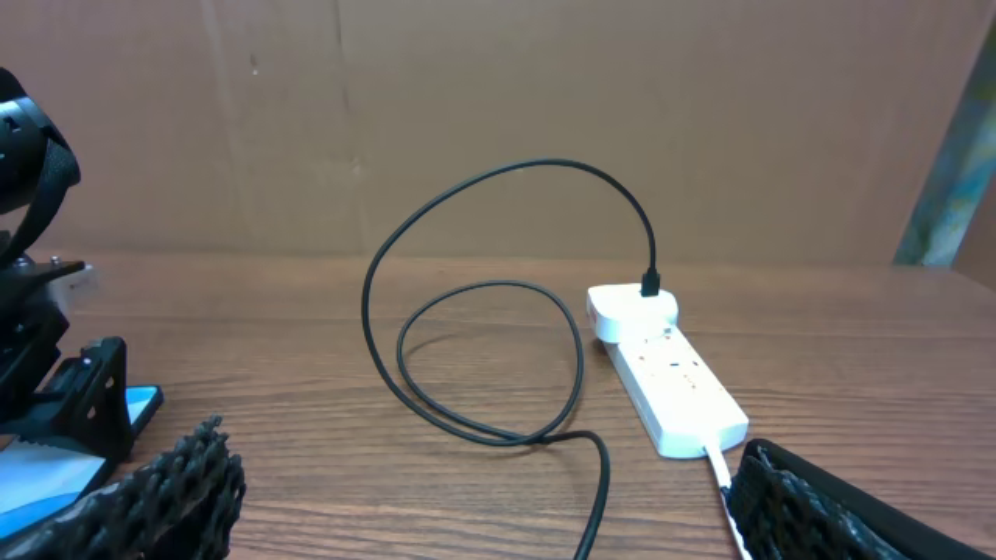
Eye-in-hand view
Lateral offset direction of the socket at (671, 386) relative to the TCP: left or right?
right
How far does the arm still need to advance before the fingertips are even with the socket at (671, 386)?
around 224 millimetres
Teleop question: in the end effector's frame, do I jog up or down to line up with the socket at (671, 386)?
down
